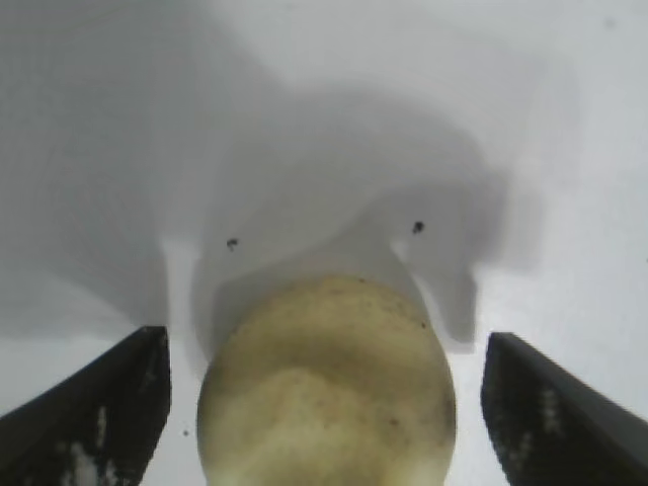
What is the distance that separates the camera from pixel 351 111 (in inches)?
4.95

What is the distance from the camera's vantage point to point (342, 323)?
11.6cm

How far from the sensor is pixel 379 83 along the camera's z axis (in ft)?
0.405

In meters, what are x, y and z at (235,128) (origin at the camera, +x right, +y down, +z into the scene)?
(-0.022, -0.025, 0.127)

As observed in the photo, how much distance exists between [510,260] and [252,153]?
73mm

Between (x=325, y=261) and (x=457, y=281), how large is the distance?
0.036 m

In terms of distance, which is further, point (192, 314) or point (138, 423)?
point (192, 314)

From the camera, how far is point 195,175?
5.12 inches

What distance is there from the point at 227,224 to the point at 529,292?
83mm

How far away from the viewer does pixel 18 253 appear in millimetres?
137

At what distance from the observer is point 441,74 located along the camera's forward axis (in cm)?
12.3

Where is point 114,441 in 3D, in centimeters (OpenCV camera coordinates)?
(-3.8, 3.7, 9.3)

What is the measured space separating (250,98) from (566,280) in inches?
3.75

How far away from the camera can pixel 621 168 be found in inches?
5.17

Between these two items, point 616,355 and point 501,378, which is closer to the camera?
point 501,378

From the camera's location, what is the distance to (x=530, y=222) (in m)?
0.135

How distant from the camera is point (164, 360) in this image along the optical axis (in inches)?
4.56

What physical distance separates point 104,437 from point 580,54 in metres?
0.127

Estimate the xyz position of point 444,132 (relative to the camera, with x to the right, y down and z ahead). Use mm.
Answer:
(29, -24, 128)

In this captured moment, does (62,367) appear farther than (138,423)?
Yes
